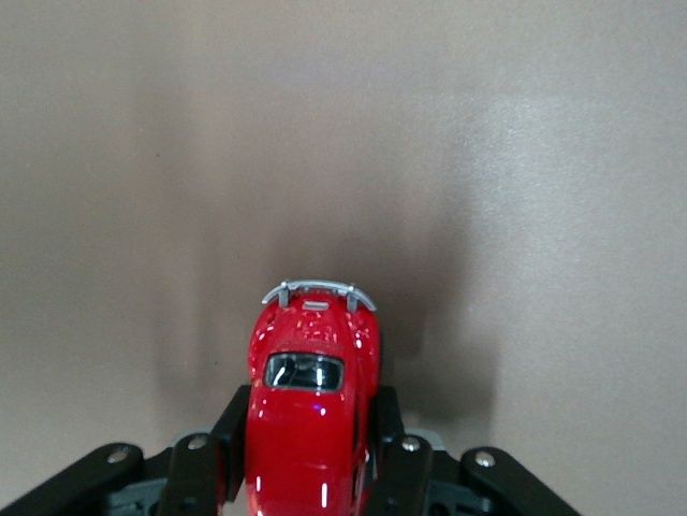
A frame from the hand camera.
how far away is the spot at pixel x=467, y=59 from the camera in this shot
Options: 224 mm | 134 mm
134 mm
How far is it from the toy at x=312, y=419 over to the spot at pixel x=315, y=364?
15 mm
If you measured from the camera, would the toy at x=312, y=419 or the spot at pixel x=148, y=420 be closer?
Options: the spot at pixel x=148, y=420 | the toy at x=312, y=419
the toy at x=312, y=419
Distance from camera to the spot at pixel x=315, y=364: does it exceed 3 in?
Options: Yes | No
Yes
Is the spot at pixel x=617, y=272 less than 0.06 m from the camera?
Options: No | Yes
No
